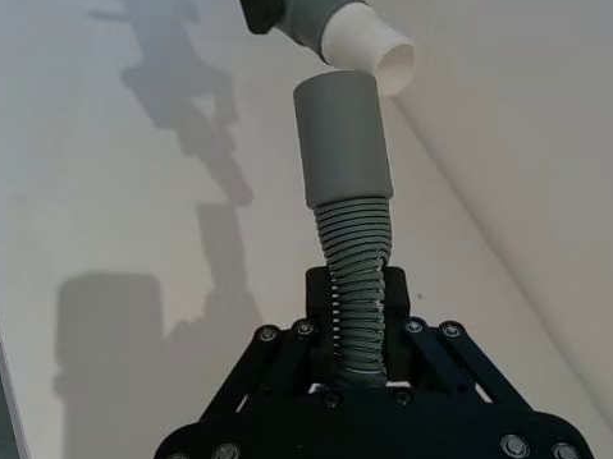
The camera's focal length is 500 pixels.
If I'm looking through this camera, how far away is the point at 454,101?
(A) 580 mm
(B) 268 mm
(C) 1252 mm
A
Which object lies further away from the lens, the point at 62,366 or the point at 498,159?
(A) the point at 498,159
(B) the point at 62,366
A
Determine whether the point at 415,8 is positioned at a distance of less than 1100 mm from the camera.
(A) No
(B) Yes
B
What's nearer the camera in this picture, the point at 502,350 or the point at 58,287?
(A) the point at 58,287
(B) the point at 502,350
A
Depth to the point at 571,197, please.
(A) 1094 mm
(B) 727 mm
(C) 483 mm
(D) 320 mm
C
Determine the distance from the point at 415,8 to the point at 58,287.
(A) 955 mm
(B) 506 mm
B
